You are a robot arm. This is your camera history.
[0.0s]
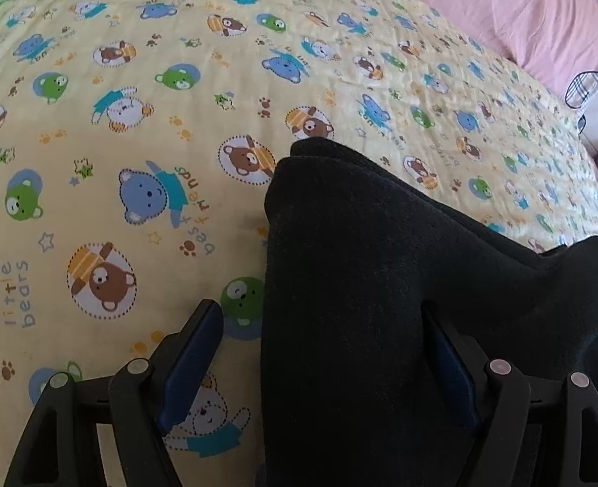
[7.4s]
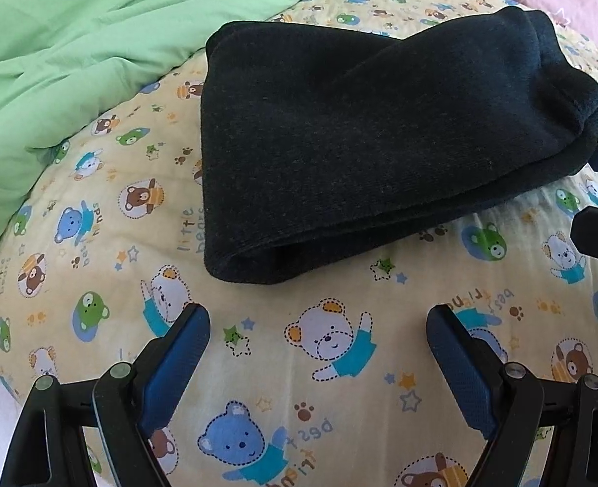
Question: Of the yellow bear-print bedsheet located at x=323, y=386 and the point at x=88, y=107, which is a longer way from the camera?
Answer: point at x=88, y=107

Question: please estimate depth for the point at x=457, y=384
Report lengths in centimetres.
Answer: 8.0

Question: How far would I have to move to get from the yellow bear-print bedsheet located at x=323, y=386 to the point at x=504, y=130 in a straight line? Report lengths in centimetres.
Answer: 14.3

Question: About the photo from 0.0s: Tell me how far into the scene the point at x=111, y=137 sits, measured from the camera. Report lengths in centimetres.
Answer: 12.9

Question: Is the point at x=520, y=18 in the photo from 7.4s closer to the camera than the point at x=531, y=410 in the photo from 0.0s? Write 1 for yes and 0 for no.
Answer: 0

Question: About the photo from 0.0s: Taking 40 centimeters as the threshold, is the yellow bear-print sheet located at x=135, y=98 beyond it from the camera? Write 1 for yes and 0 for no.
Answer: 0

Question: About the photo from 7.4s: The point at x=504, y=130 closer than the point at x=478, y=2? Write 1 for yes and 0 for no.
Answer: 1

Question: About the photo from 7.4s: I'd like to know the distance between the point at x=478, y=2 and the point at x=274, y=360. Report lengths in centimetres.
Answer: 57.7

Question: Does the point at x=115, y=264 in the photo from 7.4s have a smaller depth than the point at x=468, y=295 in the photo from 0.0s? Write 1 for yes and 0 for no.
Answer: 0

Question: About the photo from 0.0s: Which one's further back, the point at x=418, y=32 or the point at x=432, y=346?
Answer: point at x=418, y=32

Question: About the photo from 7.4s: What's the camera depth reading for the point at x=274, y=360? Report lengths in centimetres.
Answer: 11.8

